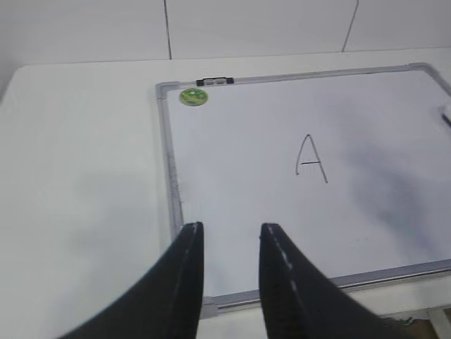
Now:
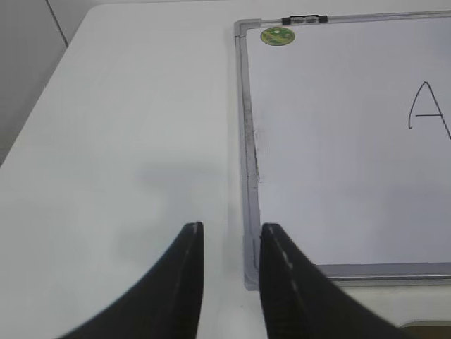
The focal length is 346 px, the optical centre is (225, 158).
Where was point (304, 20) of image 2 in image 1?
[215, 82]
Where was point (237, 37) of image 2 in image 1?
[158, 99]
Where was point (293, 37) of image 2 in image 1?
[206, 97]
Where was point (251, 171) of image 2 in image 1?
[177, 222]
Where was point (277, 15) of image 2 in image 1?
[191, 76]
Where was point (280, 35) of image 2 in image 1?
[195, 96]
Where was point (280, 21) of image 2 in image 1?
[194, 83]
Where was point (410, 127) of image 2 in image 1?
[297, 174]
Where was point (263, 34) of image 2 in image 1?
[182, 96]
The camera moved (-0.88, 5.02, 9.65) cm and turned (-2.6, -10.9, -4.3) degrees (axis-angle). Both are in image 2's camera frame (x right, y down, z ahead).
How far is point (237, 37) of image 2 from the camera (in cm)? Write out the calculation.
Match in image 1: (158, 99)
Lens distortion: small
With the camera's turn undone = (158, 99) rotated by (2.6, 10.9, 4.3) degrees = (229, 81)
Shift in y = 81 - 37 = 44 px
Pixels from centre = 81 - 158 = -77 px
Depth = (focal length * move down - pixels from centre * move ahead) / shift = (346 * 5.02 - (-77) * 9.65) / 44 = (1736.92 - (-743.05)) / 44 = 2479.97 / 44 = 56.4 cm
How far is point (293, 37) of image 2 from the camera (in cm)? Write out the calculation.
Match in image 1: (206, 97)
Lens distortion: small
With the camera's turn undone = (206, 97) rotated by (2.6, 10.9, 4.3) degrees = (278, 81)
Shift in y = 81 - 37 = 44 px
Pixels from centre = 81 - 158 = -77 px
Depth = (focal length * move down - pixels from centre * move ahead) / shift = (346 * 5.02 - (-77) * 9.65) / 44 = (1736.92 - (-743.05)) / 44 = 2479.97 / 44 = 56.4 cm
